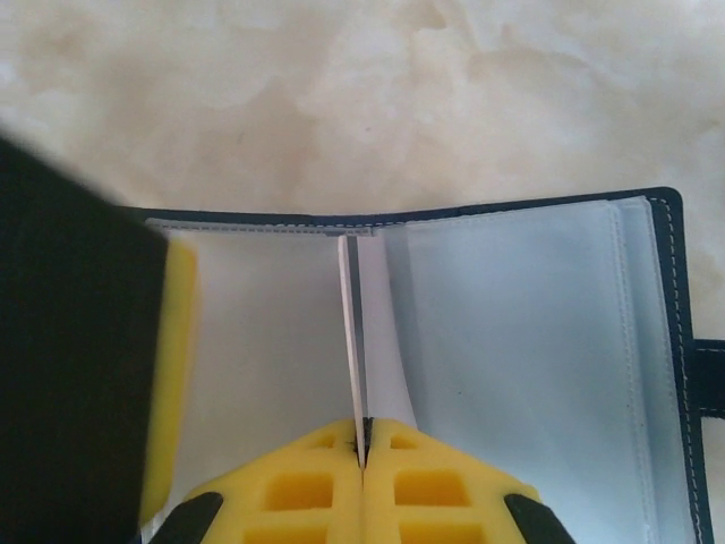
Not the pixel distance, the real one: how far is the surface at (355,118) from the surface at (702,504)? 5.6 inches.
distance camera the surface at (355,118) 5.1 inches.
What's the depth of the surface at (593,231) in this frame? 4.7 inches.
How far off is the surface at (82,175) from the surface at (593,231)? 5.9 inches.
